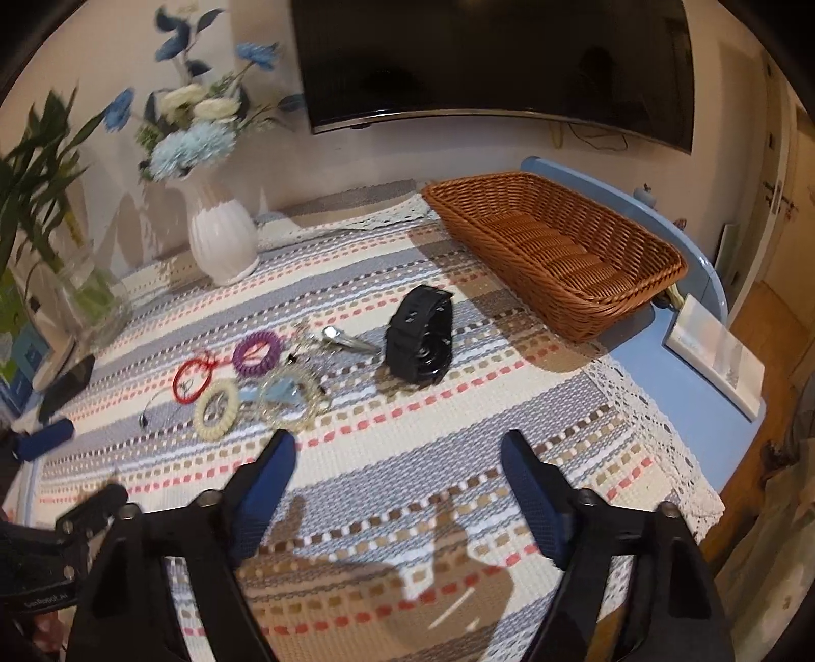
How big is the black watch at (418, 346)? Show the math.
Real size ≈ 7.1 cm
Edges: (418, 385), (419, 285)
Apparent size = √((419 - 418)² + (385 - 285)²) = 100 px
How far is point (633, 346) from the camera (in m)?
0.233
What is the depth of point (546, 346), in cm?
24.6
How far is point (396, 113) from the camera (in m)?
0.316
